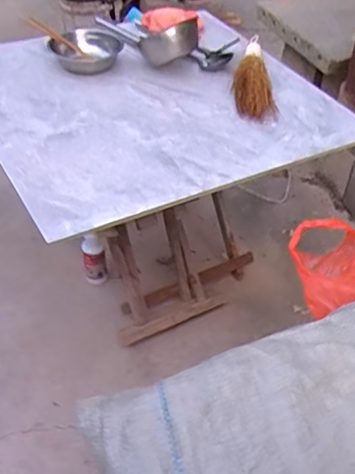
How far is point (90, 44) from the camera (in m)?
1.30
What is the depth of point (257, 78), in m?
1.30
